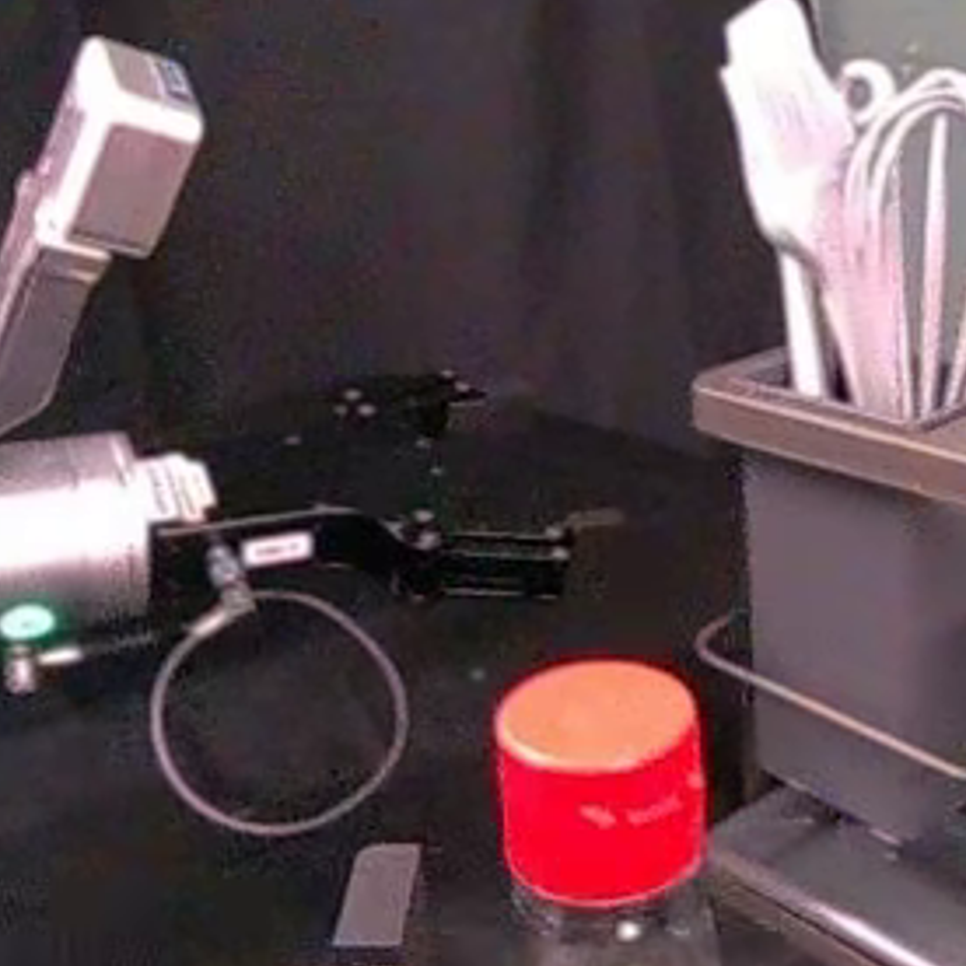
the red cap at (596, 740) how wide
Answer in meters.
0.028 m

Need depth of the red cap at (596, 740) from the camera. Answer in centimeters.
19.2 cm

